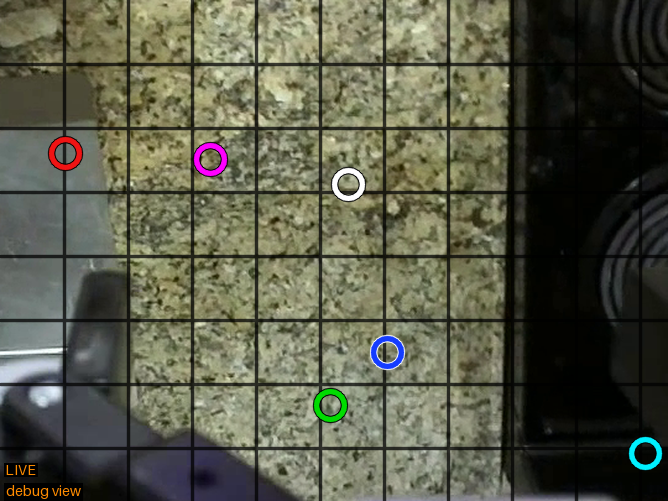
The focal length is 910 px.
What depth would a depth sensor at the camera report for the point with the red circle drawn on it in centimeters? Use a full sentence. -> From the lens, the point with the red circle drawn on it is about 103.4 centimeters away.
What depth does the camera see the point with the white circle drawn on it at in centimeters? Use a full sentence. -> The depth of the point with the white circle drawn on it is 90.9 centimeters.
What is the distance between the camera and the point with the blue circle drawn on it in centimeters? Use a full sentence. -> The estimated depth of the point with the blue circle drawn on it from the camera is 99.0 centimeters.
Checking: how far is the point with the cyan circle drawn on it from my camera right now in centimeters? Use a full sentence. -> The depth of the point with the cyan circle drawn on it is 96.1 centimeters.
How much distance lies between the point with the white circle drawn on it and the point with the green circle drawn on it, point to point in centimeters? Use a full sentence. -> The Euclidean distance from the point with the white circle drawn on it to the point with the green circle drawn on it measures 25.7 centimeters.
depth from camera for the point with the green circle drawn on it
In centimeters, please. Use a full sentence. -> The camera is separated from the point with the green circle drawn on it by 101.1 centimeters.
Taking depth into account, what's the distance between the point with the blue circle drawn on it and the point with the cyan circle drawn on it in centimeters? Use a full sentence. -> The Euclidean distance from the point with the blue circle drawn on it to the point with the cyan circle drawn on it measures 26.9 centimeters.
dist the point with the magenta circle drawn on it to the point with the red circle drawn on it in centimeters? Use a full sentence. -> The Euclidean distance from the point with the magenta circle drawn on it to the point with the red circle drawn on it measures 24.4 centimeters.
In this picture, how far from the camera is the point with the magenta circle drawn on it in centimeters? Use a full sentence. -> The point with the magenta circle drawn on it lies at roughly 88.8 centimeters from the camera.
